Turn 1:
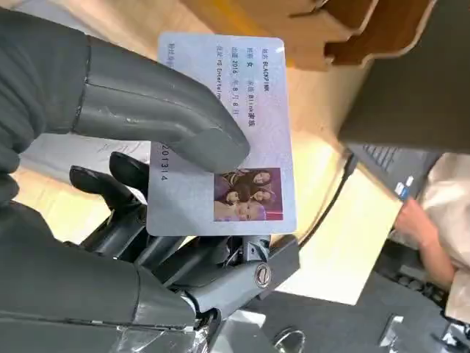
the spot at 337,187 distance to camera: 42.2 cm.
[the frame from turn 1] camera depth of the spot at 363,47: 21.8 cm.
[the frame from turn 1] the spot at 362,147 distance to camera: 40.5 cm.
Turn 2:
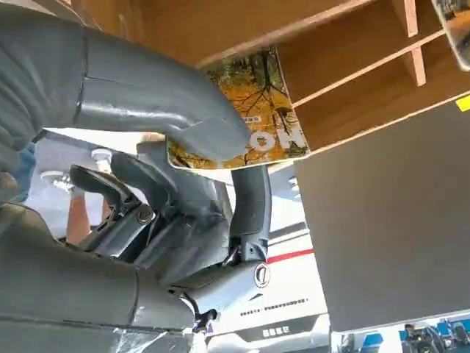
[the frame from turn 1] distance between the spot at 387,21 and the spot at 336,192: 24.5 cm.
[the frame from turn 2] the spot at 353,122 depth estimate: 16.2 cm.
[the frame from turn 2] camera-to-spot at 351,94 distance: 16.7 cm.
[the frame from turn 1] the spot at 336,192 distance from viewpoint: 41.8 cm.
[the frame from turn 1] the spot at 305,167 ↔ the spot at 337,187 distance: 7.6 cm.
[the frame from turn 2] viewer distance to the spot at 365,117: 15.9 cm.
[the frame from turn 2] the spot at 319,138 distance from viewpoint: 16.9 cm.
